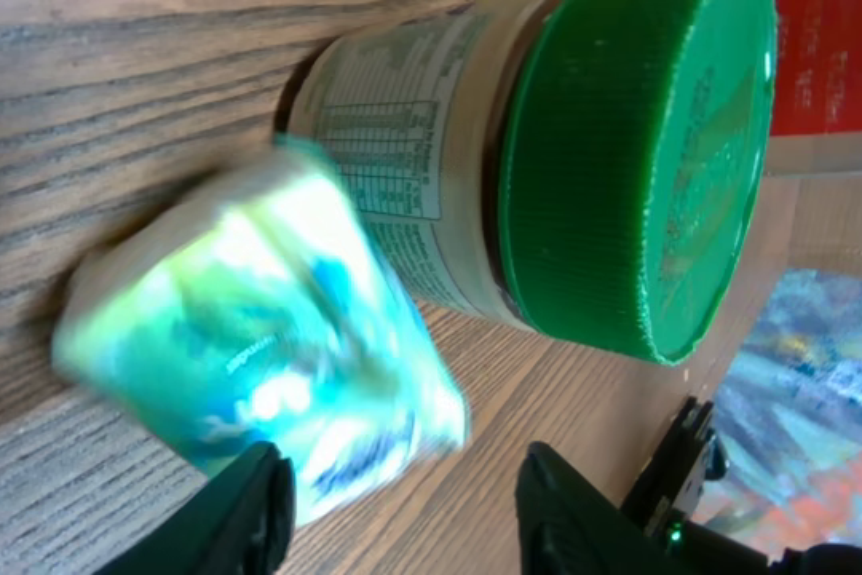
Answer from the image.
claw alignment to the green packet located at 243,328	left: 2.4 cm, up: 2.6 cm
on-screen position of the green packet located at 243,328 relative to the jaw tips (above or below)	above
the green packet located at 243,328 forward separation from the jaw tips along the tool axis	0.8 cm
